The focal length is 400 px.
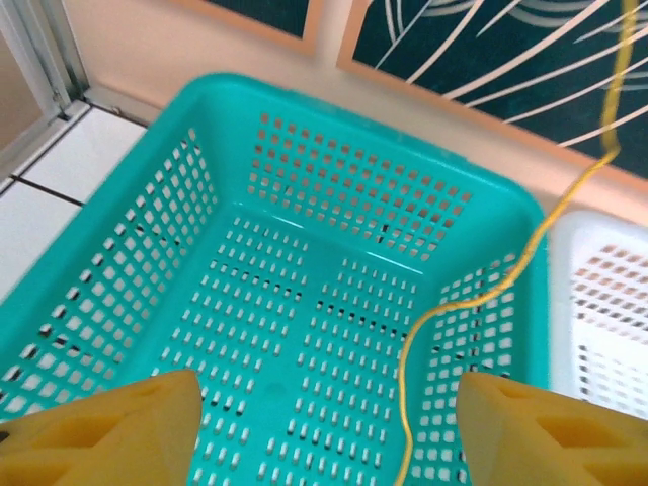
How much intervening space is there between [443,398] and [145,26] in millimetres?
384

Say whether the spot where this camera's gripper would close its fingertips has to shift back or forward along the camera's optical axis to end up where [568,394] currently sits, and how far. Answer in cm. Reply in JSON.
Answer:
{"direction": "forward", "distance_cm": 11.8}

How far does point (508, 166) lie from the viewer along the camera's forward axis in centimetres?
33.3

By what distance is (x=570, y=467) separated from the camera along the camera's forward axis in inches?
2.21

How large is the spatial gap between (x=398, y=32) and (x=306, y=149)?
0.104 metres

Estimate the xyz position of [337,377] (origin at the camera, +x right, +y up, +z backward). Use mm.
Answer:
(11, -96, -293)

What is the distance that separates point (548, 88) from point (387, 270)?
181mm

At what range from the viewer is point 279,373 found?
11.25 inches

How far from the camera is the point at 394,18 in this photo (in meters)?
0.275

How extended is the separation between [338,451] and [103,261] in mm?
193

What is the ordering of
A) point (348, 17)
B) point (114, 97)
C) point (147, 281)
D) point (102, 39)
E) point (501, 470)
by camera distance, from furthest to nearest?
1. point (114, 97)
2. point (102, 39)
3. point (348, 17)
4. point (147, 281)
5. point (501, 470)

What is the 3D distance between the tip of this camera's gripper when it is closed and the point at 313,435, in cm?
19.9

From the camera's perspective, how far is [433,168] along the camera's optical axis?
0.936 ft

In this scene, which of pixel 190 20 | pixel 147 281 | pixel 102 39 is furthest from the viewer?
pixel 102 39

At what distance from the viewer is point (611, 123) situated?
28.2 centimetres

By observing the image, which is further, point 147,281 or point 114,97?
point 114,97

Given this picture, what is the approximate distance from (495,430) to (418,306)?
0.265 metres

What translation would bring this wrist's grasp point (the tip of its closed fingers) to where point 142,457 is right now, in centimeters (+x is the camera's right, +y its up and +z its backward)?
(-3.1, -0.1, 2.8)

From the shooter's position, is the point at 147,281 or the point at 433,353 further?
the point at 433,353

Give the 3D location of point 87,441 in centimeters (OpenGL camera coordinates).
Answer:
(-4.3, -3.6, -7.3)

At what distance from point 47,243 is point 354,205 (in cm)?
24.6

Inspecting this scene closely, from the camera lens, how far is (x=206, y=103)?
0.893 feet

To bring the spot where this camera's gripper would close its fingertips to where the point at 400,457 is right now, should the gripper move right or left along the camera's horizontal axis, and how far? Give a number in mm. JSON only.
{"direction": "right", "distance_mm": 52}

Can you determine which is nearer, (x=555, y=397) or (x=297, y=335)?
(x=555, y=397)

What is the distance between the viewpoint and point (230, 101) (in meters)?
0.281

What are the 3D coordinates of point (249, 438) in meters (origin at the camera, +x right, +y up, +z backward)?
(-0.047, -0.126, -0.260)

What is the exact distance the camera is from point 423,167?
0.942ft
